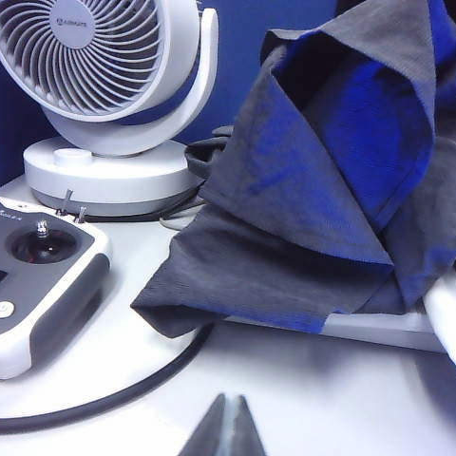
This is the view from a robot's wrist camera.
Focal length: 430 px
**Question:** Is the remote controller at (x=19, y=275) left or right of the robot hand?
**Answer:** left

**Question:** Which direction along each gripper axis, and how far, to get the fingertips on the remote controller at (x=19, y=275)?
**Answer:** left by 6.6 inches, down by 3.7 inches, forward by 7.1 inches

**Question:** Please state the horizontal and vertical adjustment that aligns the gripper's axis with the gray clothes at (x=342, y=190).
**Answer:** right by 2.1 inches, down by 1.4 inches

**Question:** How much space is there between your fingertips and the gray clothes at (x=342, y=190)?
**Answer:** approx. 8.1 inches

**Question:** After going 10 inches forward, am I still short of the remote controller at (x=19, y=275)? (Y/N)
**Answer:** N

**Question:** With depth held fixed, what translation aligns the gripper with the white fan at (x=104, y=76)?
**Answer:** left by 6.6 inches, up by 0.0 inches

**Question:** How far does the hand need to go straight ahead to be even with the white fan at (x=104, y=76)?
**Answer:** approx. 15.7 inches

